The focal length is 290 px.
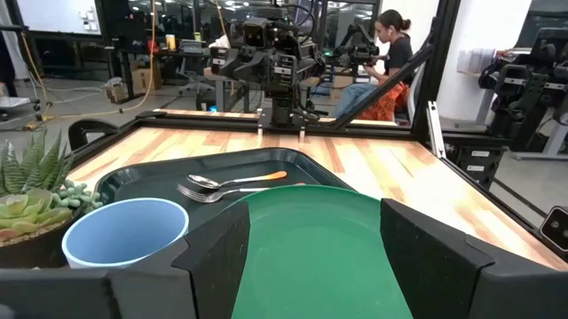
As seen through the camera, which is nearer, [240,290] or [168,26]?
[240,290]

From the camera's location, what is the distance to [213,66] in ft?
1.996

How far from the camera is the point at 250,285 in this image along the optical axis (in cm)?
29.2

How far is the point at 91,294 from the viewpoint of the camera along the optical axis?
0.036 m

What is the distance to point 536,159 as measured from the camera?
342.9 centimetres

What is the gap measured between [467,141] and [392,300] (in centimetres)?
65.2

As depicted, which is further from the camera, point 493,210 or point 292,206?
point 493,210

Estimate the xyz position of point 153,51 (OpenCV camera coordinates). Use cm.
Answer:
(-165.8, -136.9, 354.2)

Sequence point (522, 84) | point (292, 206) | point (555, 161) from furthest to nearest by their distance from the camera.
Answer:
point (555, 161), point (522, 84), point (292, 206)

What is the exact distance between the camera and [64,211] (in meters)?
0.289

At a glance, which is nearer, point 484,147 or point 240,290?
point 240,290

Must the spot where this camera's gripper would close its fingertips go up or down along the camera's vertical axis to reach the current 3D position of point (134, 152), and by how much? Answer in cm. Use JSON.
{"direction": "up", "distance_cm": 3.8}

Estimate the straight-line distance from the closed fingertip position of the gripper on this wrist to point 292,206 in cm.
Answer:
30.6

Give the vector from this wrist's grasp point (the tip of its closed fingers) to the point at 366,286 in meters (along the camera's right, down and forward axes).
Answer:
(0.073, 0.112, 0.190)

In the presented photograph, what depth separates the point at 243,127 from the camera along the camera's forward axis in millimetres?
770

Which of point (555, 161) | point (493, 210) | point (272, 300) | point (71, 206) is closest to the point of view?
point (272, 300)

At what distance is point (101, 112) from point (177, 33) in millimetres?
1383

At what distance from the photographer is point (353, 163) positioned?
61.6 centimetres

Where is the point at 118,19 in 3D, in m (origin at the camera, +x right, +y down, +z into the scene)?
(-2.079, -1.758, 3.514)

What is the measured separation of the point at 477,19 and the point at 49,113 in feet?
17.564

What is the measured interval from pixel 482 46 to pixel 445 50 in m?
4.148

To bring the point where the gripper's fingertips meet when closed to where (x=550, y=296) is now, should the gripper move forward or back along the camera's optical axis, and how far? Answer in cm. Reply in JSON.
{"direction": "back", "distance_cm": 6.6}

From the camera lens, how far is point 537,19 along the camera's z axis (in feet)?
12.699

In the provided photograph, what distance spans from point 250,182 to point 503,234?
391 mm

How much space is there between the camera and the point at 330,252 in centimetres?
34.7

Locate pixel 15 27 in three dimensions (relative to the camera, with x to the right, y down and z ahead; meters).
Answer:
(-3.104, -1.547, 3.268)

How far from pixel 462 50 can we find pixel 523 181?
214.2 cm
